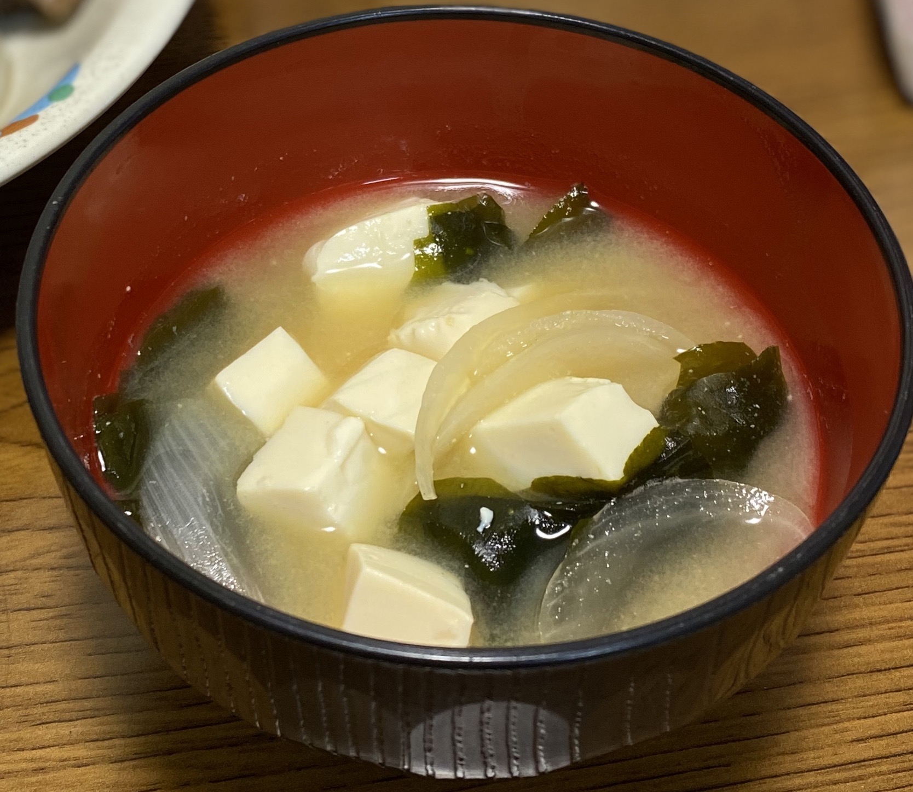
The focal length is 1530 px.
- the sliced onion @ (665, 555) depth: 7.9 in
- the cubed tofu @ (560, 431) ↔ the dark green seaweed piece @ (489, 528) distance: 0.6 in
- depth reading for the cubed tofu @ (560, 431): 8.0 in
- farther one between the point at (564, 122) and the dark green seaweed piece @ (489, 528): the point at (564, 122)
